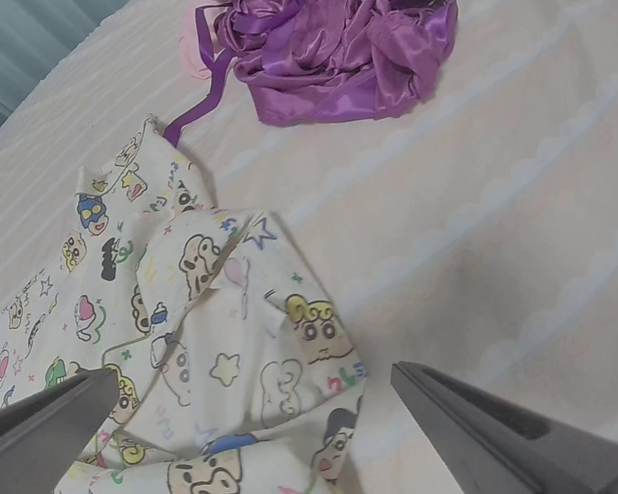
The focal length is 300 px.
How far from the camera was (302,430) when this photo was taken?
0.481ft

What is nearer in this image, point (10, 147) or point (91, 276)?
point (91, 276)

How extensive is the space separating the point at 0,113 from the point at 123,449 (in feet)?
5.48

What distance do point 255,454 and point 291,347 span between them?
0.06 metres

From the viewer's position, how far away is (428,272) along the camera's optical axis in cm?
18.4

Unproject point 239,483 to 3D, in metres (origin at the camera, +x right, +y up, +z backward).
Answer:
(-0.027, -0.111, -0.121)

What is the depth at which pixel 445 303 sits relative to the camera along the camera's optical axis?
0.17 metres

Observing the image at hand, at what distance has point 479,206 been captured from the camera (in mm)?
188

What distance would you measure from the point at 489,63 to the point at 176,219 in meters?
0.30

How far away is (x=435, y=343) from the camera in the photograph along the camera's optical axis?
0.555ft

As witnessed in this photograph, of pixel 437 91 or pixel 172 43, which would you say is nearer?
pixel 437 91

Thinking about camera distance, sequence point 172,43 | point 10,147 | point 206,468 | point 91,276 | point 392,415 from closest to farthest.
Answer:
point 206,468
point 392,415
point 91,276
point 172,43
point 10,147

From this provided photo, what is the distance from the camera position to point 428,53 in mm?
196

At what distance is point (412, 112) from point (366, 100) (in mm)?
38

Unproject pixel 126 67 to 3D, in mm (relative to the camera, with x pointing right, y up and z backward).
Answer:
(-342, 347, -456)

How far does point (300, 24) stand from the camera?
25.5 cm

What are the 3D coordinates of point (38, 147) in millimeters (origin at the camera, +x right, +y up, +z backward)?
(-585, 213, -477)

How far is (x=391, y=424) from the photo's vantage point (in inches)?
6.26

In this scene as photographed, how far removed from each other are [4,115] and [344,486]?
1787 mm

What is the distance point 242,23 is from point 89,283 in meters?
0.32

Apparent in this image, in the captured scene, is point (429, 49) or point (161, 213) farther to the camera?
point (161, 213)

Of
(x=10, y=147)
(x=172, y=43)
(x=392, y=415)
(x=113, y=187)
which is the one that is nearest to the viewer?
(x=392, y=415)

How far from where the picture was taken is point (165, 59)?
401 millimetres
